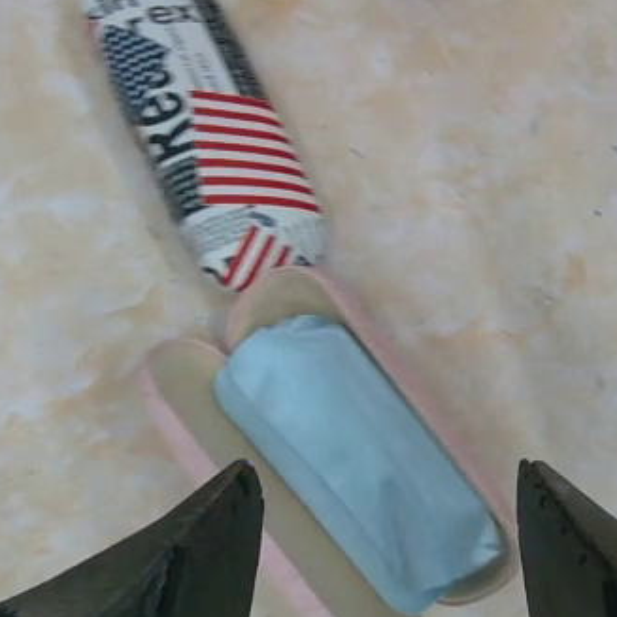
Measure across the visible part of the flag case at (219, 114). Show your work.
Actual span ≈ 5.9 cm
Edges: (145, 150), (264, 93)
Span in the image = √((264 - 145)² + (150 - 93)²) = 132 px
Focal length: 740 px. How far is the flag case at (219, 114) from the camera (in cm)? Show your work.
Distance from the camera = focal length × actual span / span in the image = 740 × 5.9 / 132 = 33.1 cm
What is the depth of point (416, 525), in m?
0.313
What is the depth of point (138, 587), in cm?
8.5
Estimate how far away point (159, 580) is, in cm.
8.8
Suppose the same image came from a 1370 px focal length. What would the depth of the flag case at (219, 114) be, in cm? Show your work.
Distance from the camera = focal length × actual span / span in the image = 1370 × 5.9 / 132 = 61.2 cm
